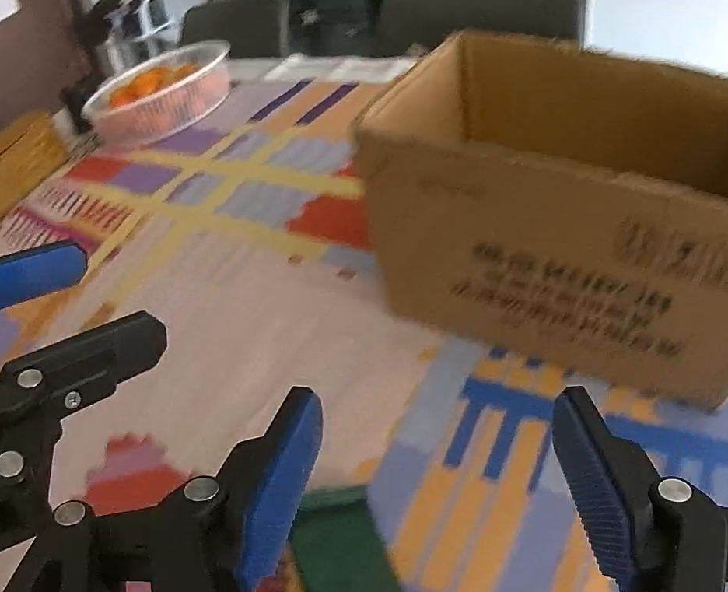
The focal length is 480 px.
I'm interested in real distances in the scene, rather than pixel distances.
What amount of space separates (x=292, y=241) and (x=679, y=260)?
31.5cm

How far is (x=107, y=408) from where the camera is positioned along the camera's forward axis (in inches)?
12.89

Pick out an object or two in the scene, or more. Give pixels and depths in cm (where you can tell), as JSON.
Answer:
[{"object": "yellow woven box", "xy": [3, 182]}, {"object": "dark green snack packet", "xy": [353, 572], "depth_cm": 20.8}, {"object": "open brown cardboard box", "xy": [594, 260], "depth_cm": 19.9}]

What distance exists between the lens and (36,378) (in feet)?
0.336

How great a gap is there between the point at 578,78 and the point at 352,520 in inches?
11.95

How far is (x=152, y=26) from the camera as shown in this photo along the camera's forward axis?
1.847 m

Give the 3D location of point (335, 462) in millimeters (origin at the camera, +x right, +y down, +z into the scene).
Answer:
(-19, 97, 270)

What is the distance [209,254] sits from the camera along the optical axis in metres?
0.427

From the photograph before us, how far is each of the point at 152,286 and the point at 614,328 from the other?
1.230 ft

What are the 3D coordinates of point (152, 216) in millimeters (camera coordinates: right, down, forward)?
(-240, -84, 497)

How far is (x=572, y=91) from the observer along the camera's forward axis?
0.280 m

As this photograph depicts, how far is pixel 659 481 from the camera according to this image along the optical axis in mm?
70

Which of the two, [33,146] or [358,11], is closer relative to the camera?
[33,146]

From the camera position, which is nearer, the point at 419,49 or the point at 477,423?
the point at 477,423

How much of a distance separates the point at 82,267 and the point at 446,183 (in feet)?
0.540

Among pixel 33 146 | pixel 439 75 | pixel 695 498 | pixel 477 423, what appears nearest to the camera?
pixel 695 498

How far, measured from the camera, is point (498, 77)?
1.001 ft

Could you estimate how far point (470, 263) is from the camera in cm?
24.9
